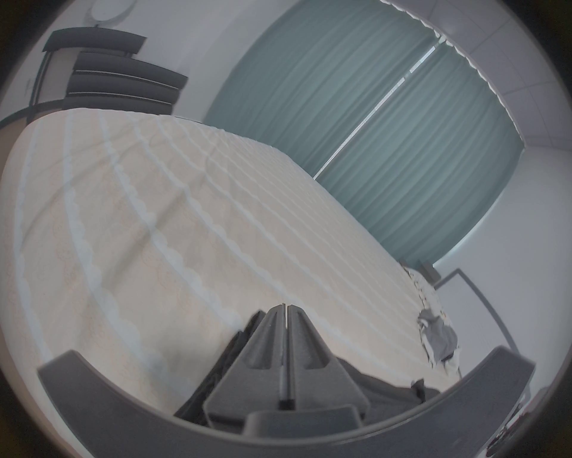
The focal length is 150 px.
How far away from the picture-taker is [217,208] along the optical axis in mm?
234

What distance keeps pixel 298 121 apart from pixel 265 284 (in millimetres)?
1638

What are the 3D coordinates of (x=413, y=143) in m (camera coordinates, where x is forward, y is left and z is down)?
(1.067, -1.188, -0.798)

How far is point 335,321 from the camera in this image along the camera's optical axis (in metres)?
0.218

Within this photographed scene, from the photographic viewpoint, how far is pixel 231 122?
1.557m

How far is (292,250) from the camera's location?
0.929 feet

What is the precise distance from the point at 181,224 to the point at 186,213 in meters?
0.023

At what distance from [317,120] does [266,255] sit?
5.127 ft

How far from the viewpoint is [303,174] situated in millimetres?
1036

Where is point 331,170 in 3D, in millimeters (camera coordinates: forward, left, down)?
(1427, -451, -576)

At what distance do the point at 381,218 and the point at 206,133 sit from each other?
62.63 inches

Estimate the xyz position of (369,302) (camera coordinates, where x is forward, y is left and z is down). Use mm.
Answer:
(335, -209, 183)

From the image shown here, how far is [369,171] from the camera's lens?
1.307 meters

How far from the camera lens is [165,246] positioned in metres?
0.138

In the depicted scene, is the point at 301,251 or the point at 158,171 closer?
the point at 158,171

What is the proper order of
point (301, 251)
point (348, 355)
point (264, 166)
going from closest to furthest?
1. point (348, 355)
2. point (301, 251)
3. point (264, 166)

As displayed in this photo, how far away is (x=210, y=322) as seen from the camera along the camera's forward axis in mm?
120

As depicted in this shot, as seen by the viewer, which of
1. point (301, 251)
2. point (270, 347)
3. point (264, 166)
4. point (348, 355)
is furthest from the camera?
point (264, 166)

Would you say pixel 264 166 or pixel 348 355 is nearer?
pixel 348 355

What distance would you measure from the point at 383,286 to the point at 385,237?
3.954 feet

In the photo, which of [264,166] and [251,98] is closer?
[264,166]

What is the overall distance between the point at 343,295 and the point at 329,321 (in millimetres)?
90

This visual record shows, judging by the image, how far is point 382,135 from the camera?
3.779 feet
